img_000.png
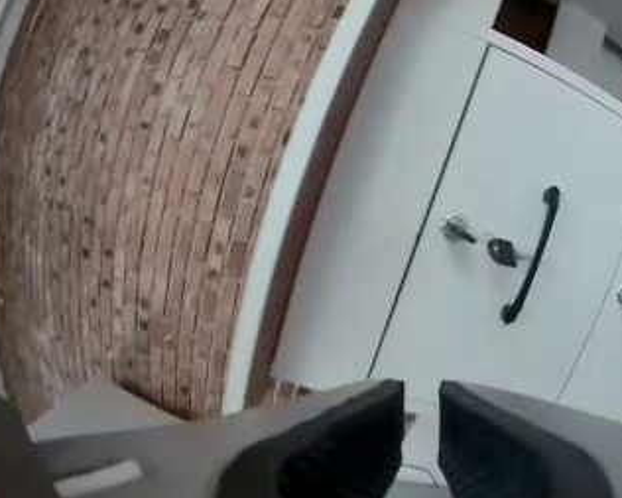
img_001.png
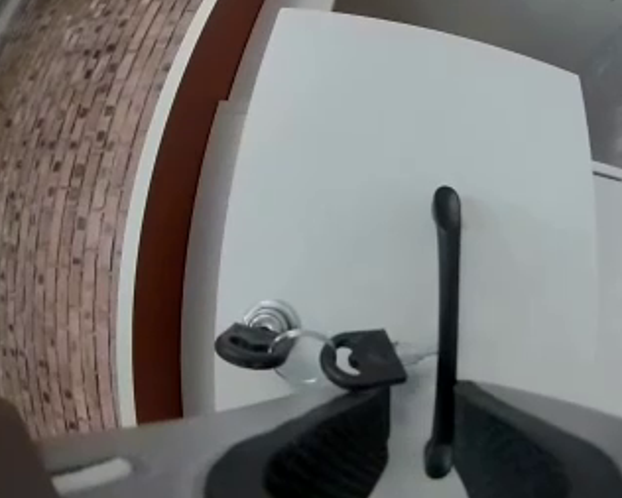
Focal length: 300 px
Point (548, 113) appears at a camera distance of 0.105 metres.
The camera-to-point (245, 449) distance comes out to 0.068 metres.
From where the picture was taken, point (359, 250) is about 0.122 metres away.
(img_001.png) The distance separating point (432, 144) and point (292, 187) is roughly 0.063 metres.
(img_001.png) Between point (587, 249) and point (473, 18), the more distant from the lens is point (473, 18).
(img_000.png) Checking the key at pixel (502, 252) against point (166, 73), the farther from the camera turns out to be point (166, 73).
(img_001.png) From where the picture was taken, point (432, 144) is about 0.113 metres away.
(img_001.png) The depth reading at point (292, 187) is 0.131 metres.
